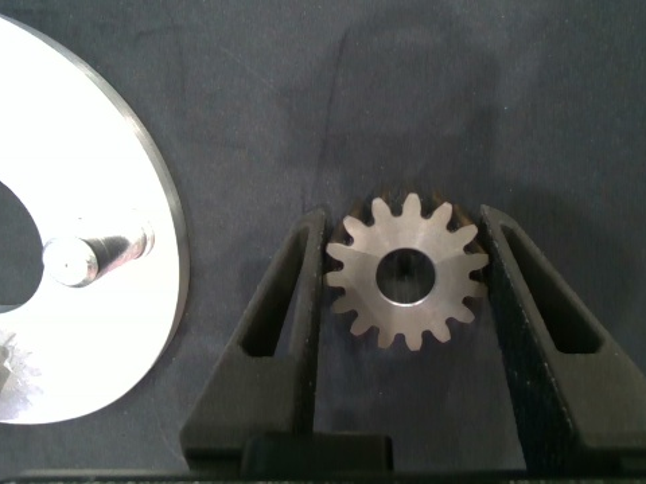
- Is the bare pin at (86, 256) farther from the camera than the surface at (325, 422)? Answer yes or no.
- no
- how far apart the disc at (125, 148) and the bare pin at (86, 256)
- about 1.4 in
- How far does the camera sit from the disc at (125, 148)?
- about 5.0 in
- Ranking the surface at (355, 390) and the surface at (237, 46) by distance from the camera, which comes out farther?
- the surface at (355, 390)
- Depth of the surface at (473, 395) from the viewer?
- about 5.5 in
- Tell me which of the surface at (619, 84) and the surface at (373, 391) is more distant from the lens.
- the surface at (373, 391)
